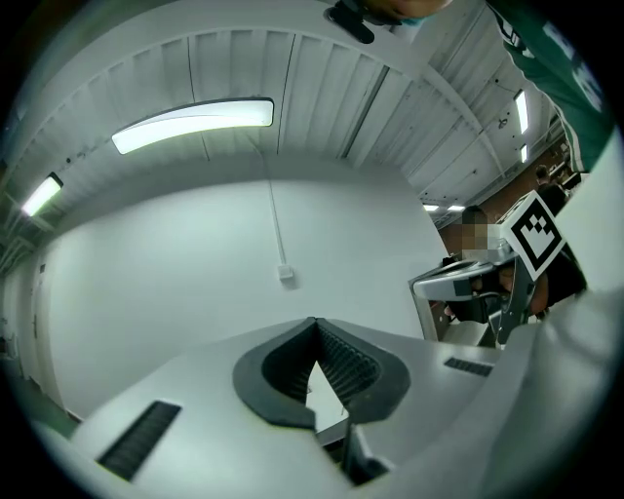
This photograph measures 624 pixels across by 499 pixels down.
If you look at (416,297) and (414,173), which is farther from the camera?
(414,173)

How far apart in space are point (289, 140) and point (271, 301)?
1.432 metres

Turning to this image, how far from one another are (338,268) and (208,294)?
847 millimetres

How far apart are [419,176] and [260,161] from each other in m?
2.648

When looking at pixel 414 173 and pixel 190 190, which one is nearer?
pixel 190 190

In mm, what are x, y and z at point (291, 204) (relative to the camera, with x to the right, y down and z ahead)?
(-175, -341, 1119)

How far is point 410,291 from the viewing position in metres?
1.082

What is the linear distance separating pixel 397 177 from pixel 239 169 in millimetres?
1920

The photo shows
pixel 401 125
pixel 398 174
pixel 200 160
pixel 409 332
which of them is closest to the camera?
pixel 409 332

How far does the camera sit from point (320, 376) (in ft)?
1.837

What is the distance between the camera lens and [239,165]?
1161mm

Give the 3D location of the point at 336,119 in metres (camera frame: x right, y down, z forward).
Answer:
(0.222, -1.219, 1.125)

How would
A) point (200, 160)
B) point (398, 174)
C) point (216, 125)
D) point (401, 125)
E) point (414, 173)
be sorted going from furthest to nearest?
point (414, 173) → point (398, 174) → point (401, 125) → point (200, 160) → point (216, 125)

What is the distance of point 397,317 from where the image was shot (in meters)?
0.966

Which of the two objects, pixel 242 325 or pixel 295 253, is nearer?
pixel 242 325

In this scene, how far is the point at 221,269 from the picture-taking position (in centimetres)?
80.7

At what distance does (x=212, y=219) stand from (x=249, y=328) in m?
0.765

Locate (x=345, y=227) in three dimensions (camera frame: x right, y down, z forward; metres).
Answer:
(0.259, -0.161, 1.158)

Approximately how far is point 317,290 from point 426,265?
115.9cm

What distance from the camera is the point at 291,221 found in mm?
1057

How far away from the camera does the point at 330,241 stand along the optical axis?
3.520 feet

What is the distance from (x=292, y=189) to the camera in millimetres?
1182

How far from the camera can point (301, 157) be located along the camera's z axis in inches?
54.86
